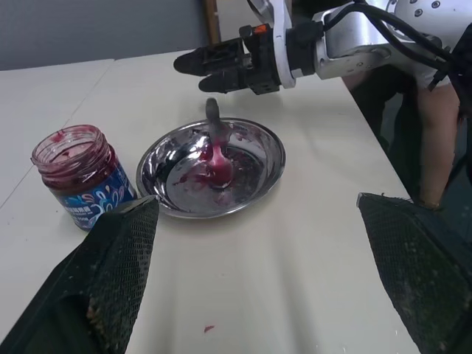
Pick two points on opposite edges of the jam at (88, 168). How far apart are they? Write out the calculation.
True span ≈ 5.3 cm
Endpoints: (53, 193), (114, 152)
Apparent span = √((114 - 53)² + (193 - 152)²) = 73 px
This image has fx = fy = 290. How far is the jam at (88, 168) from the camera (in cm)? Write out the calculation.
Depth = focal length · true span / apparent span = 290 · 5.3 / 73 = 21.1 cm
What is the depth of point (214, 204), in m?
0.259
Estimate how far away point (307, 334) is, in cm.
17.7
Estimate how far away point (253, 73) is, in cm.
28.7
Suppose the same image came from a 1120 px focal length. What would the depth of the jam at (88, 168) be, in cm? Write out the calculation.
Depth = focal length · true span / apparent span = 1120 · 5.3 / 73 = 81.3 cm
